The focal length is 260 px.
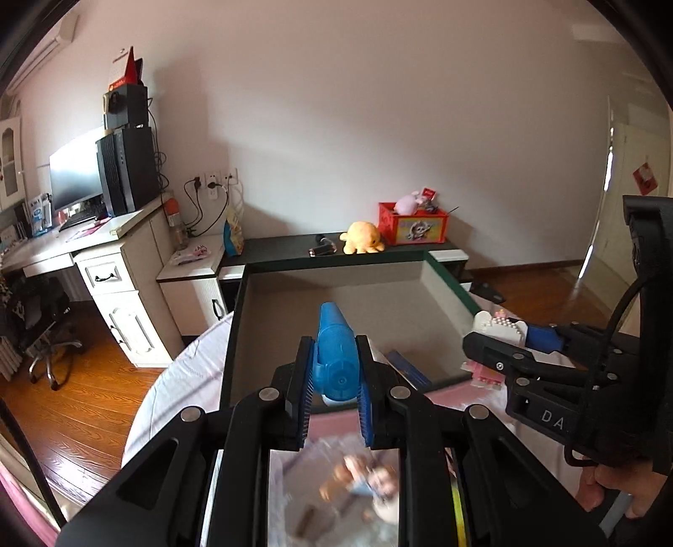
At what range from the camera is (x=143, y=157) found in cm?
84.9

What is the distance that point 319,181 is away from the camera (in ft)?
4.10

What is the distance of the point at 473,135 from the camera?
1.21 meters

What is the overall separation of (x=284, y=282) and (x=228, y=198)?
1.01m

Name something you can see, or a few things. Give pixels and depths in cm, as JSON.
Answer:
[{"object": "blue marker", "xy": [335, 349], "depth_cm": 10.1}]

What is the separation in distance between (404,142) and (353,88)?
0.39 meters

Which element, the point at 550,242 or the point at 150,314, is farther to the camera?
the point at 550,242

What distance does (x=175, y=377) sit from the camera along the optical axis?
24.7 centimetres

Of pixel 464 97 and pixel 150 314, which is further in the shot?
pixel 464 97

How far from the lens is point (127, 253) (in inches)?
29.25

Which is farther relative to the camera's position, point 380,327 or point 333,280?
point 333,280

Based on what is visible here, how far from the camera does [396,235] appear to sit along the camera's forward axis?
1.24 metres

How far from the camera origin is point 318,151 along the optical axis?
1.17 m

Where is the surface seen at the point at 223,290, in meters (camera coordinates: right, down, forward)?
(-0.466, 0.057, 1.057)

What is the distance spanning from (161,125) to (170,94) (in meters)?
0.17

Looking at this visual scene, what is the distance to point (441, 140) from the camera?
3.987 feet

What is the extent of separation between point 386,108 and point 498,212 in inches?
41.57

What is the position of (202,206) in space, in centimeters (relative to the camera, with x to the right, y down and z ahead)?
(-66.2, -36.1, 118.1)
